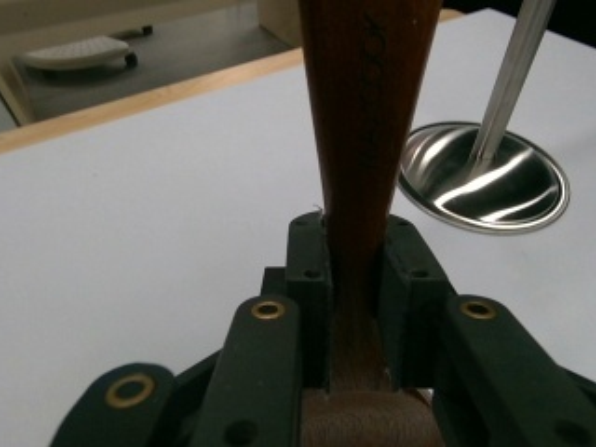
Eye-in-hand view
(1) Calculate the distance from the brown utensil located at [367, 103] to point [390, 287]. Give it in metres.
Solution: 0.04m
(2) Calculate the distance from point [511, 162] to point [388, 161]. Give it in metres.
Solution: 0.31m
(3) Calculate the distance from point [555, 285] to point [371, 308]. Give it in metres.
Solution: 0.23m
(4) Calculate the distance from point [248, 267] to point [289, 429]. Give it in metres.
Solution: 0.24m
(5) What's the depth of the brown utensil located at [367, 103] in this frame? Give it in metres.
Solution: 0.07m
